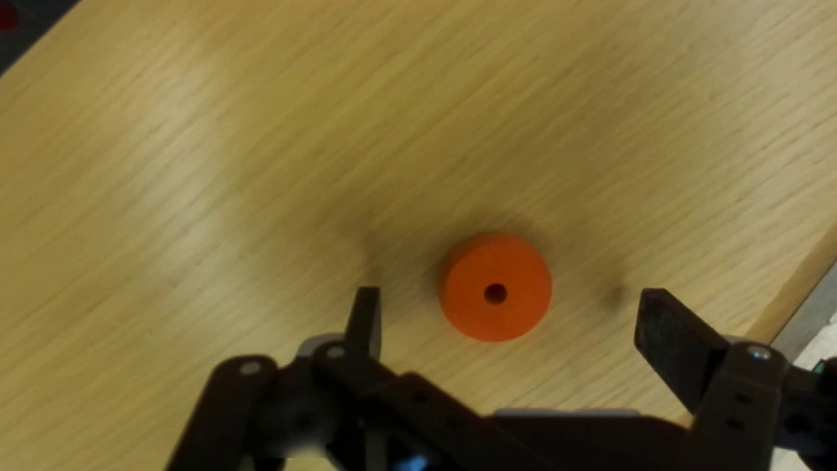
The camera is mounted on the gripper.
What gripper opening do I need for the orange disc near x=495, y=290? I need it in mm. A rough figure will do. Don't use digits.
Thirty-six millimetres.
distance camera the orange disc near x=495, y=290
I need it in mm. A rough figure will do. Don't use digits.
One hundred sixty millimetres.
